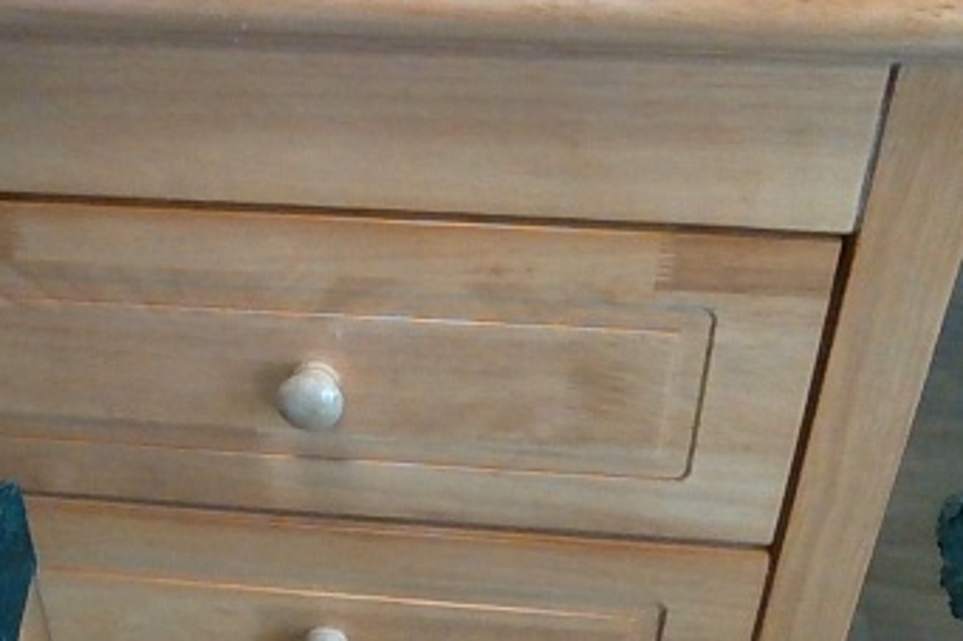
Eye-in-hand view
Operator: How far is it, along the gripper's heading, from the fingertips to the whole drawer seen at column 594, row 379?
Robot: 280 mm
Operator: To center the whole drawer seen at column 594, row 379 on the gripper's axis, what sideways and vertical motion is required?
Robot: Right 74 mm / down 190 mm
